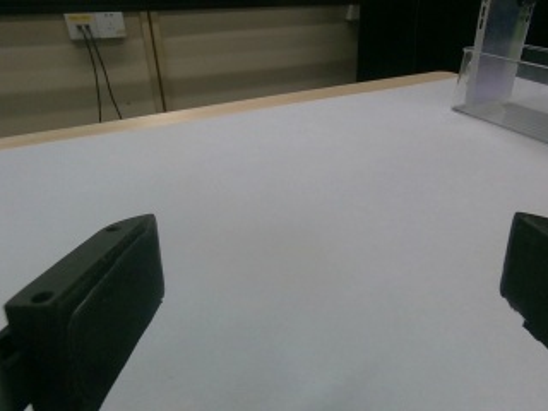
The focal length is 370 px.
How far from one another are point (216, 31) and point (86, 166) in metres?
1.319

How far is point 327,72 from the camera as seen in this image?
72.55 inches

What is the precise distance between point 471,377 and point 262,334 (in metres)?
0.099

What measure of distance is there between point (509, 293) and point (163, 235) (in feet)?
0.688

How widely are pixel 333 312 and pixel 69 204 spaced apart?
0.209 meters

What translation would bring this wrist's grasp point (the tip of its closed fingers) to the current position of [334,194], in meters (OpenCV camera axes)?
(0.032, -0.016, 0.180)

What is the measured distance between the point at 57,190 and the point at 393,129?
12.86 inches

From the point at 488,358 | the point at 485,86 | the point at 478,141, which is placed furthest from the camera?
the point at 485,86

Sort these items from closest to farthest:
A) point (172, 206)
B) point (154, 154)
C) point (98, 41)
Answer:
point (172, 206) → point (154, 154) → point (98, 41)

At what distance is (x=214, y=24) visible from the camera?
1.460 metres

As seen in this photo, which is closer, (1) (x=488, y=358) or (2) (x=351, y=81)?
(1) (x=488, y=358)

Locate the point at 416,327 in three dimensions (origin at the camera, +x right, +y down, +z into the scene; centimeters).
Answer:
(7.4, 6.3, 18.7)

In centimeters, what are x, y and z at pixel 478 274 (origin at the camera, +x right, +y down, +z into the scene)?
(12.4, 4.2, 21.7)

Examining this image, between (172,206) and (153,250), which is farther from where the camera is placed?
(172,206)

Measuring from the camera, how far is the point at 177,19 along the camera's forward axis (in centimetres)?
138.3

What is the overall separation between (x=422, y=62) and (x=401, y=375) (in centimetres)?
147.3

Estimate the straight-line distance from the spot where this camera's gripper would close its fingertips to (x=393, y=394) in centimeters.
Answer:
9.5

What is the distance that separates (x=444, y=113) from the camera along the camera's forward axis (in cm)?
44.5

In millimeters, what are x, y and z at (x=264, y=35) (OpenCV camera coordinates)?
(-38, -722, 1575)

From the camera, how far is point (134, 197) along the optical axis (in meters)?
0.291

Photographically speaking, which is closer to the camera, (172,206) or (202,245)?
(202,245)

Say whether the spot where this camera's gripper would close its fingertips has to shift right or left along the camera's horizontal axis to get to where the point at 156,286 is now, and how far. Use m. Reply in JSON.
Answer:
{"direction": "left", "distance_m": 0.044}

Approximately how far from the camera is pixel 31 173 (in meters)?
0.318

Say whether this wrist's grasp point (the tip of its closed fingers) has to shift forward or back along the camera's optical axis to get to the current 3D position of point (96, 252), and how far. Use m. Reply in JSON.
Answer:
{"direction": "back", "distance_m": 0.039}

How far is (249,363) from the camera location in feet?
0.567

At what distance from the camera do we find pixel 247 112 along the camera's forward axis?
44.2 centimetres

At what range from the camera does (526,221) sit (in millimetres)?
83
